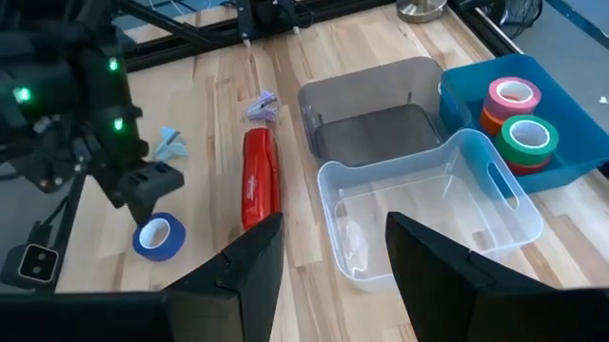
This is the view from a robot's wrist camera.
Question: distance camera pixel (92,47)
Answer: 0.274 meters

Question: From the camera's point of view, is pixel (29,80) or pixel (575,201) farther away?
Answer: pixel (575,201)

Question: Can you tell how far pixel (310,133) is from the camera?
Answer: 0.464 meters

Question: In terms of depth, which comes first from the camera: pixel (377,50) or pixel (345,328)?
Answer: pixel (345,328)

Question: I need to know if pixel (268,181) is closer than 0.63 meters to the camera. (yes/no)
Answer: yes

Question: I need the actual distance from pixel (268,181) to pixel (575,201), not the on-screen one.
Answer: 0.378 meters

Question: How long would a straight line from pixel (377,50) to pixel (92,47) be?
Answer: 0.458 meters

